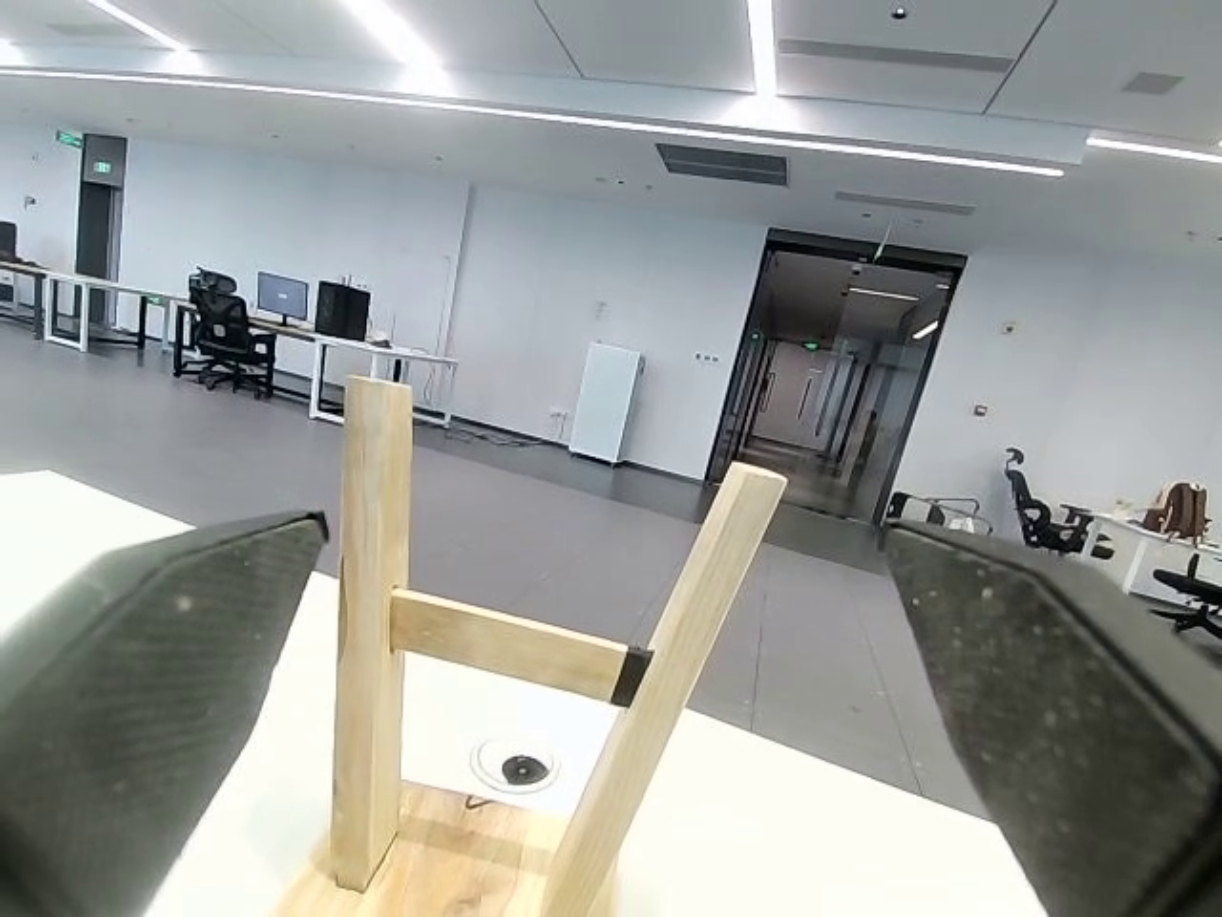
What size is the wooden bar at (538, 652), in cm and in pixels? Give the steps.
Physical size: about 10.3 cm
Opposite edges: (393, 617), (619, 673)
Size in pixels = sqrt((619 - 393)^2 + (673 - 617)^2) = 233 px
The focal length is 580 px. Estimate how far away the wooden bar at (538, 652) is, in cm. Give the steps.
Depth = focal length * physical size / size in pixels = 580 * 10.3 / 233 = 25.6 cm
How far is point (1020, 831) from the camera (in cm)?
6.5
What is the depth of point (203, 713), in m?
0.07
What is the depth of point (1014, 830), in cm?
6.6
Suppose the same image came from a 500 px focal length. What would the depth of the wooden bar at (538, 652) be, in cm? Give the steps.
Depth = focal length * physical size / size in pixels = 500 * 10.3 / 233 = 22.1 cm
